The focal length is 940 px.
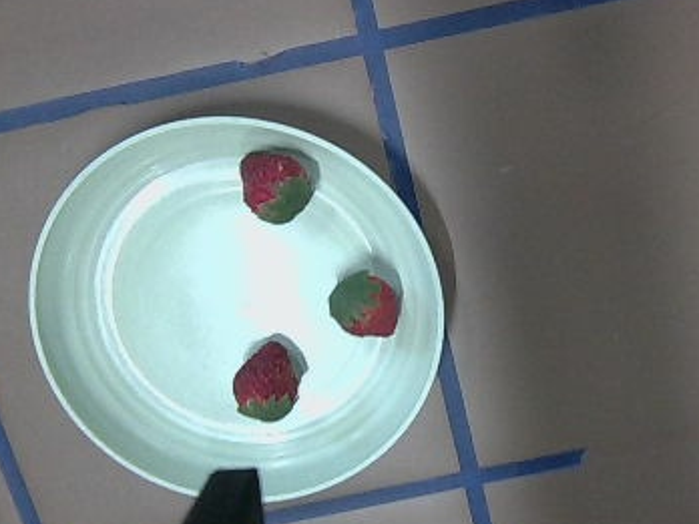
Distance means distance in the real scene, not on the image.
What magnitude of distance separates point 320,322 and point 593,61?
7.25 inches

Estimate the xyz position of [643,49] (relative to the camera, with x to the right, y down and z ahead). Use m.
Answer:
(0.137, -0.100, 0.427)

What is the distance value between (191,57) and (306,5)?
59 mm

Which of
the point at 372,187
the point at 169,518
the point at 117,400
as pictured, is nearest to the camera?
the point at 372,187

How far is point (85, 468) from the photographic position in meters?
0.52

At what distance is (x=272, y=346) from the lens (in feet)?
1.55

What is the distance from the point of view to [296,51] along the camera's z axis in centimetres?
44.5

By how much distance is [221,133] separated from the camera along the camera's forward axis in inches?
17.38

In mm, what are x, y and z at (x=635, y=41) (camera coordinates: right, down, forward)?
(133, -104, 427)

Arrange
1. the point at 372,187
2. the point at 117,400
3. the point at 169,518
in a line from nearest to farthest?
the point at 372,187, the point at 117,400, the point at 169,518

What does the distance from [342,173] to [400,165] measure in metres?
0.03

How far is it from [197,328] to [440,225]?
0.13m

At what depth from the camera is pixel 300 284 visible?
0.47 meters

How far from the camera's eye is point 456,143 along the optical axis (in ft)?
1.48

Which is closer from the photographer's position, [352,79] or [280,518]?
[352,79]

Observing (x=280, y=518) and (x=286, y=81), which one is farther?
(x=280, y=518)

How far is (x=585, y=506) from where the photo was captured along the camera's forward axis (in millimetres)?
499

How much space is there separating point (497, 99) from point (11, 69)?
0.742 ft

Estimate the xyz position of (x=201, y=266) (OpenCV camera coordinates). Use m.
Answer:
(-0.071, 0.002, 0.473)

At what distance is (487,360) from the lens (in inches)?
18.90

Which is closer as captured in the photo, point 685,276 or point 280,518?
point 685,276

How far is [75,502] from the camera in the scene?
525mm

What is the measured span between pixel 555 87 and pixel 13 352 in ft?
0.99
